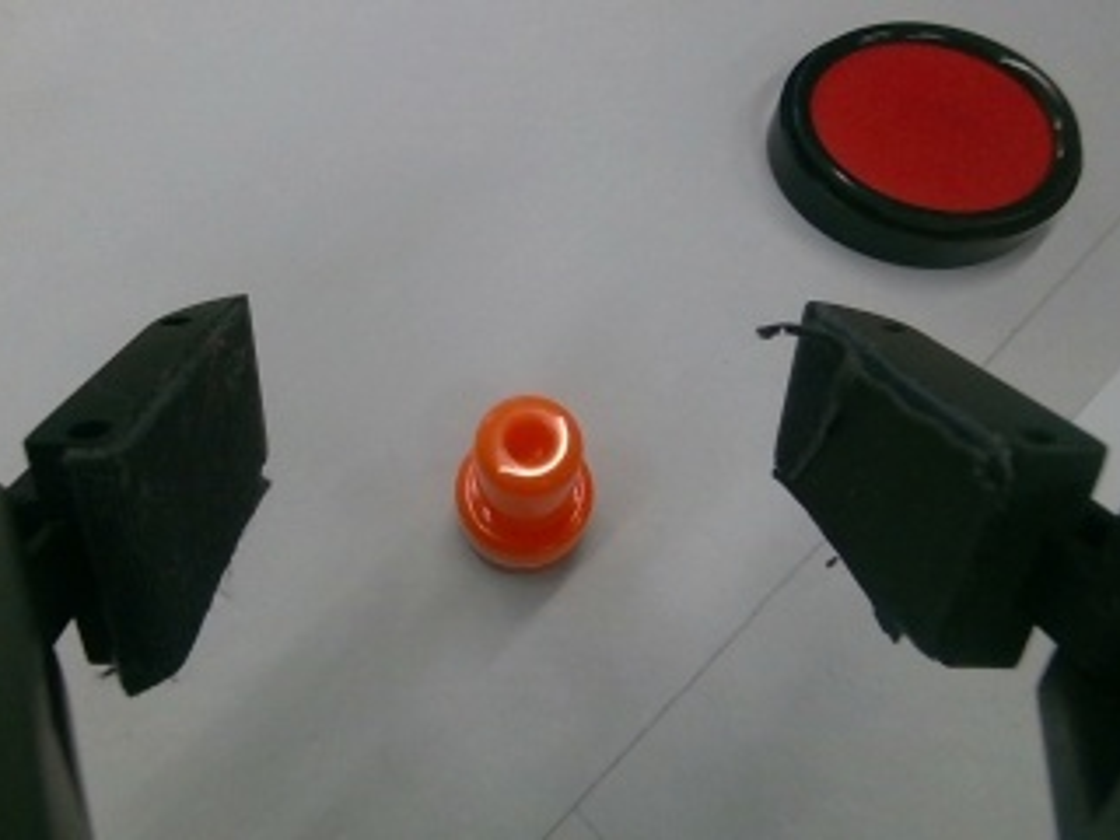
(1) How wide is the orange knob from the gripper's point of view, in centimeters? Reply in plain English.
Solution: Somewhere near 2.5 cm.
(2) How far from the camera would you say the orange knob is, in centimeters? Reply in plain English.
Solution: About 12.2 cm.
